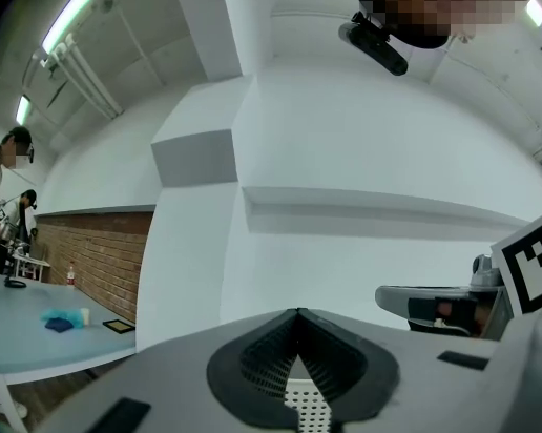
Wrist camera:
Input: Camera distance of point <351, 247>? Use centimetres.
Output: 63 cm
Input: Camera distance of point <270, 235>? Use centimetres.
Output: 71 cm
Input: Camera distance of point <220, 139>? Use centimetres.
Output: 56 cm
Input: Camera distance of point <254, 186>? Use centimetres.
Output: 64 cm
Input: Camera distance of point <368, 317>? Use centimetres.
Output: 51 cm
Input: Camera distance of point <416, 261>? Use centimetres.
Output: 55 cm
